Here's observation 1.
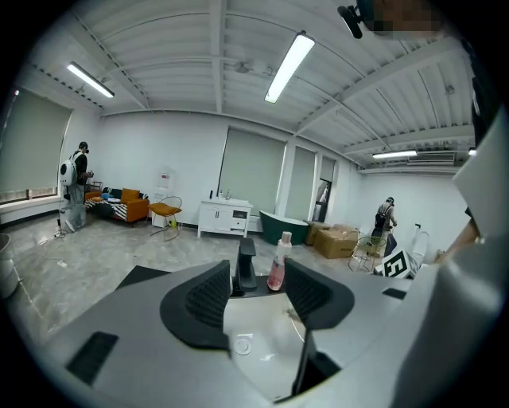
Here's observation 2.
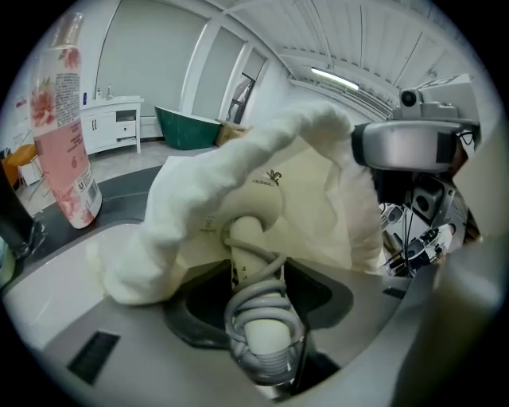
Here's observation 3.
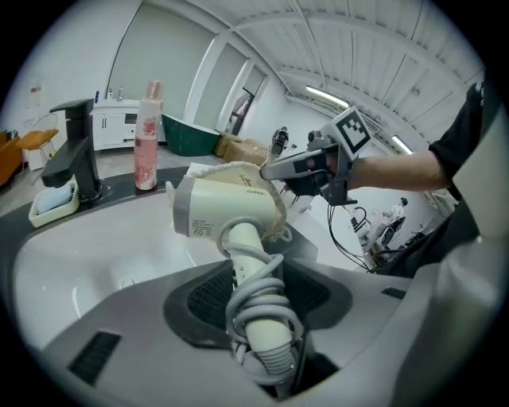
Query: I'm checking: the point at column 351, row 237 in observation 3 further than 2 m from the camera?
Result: Nope
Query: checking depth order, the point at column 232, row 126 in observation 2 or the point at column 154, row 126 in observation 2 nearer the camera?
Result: The point at column 154, row 126 in observation 2
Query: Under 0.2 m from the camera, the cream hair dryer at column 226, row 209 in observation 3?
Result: Yep
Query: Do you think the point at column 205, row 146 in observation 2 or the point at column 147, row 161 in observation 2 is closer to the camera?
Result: The point at column 147, row 161 in observation 2
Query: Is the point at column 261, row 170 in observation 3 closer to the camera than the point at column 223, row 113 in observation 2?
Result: Yep
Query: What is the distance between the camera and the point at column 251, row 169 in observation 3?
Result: Roughly 0.20 m
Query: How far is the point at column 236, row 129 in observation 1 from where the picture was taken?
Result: Roughly 2.65 m
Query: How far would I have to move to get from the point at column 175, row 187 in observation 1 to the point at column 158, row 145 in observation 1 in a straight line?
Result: Roughly 1.08 m
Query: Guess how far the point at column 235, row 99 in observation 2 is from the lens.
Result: Roughly 2.58 m
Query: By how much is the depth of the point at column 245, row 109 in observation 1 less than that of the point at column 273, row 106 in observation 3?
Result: 1.06 m
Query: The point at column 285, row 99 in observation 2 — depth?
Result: Roughly 3.33 m
